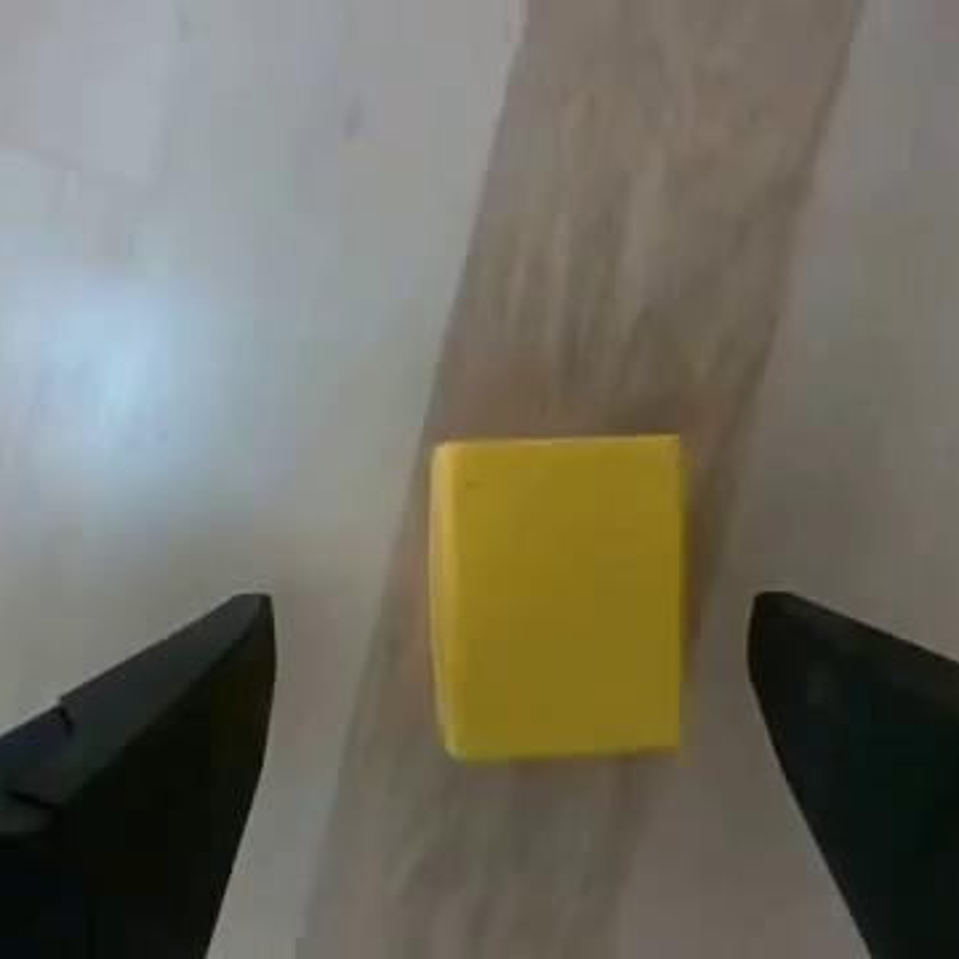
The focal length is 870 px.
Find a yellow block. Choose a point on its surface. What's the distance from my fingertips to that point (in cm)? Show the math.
Where the fingertips would meet: pixel (511, 639), depth ≈ 11.0 cm
Yellow block: pixel (558, 510), depth ≈ 10.2 cm
Forward = object depth - fingertip depth = 10.2 - 11.0 = -0.8 cm
Right of the fingertips ≈ 0.5 cm
Down from the fingertips ≈ -1.6 cm
Distance = sqrt(forward^2 + right^2 + down^2) = sqrt((-0.8)^2 + 0.5^2 + (-1.6)^2) = 1.9 cm
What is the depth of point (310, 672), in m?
0.122
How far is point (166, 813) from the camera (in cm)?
7.4
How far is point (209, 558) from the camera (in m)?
0.120
